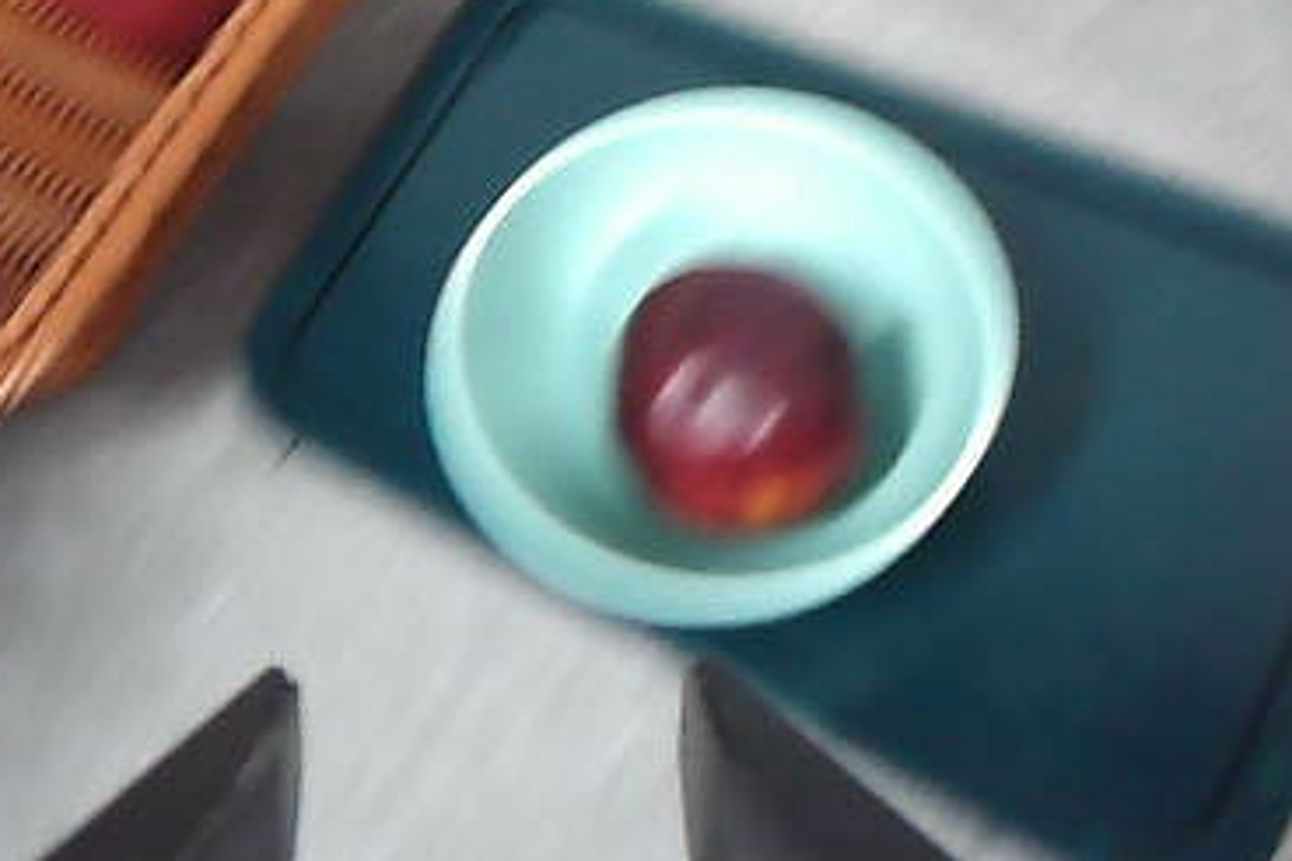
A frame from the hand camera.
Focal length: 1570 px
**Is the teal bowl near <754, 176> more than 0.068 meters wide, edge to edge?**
yes

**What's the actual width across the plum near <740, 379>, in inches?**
Maybe 2.0 inches.

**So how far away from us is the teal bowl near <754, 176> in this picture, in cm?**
About 37.6 centimeters from the camera.

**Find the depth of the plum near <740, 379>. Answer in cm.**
Approximately 32.9 centimeters.

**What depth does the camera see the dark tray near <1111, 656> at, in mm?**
Roughly 346 millimeters from the viewpoint.

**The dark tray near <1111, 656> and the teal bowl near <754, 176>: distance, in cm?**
The distance is about 13.3 centimeters.

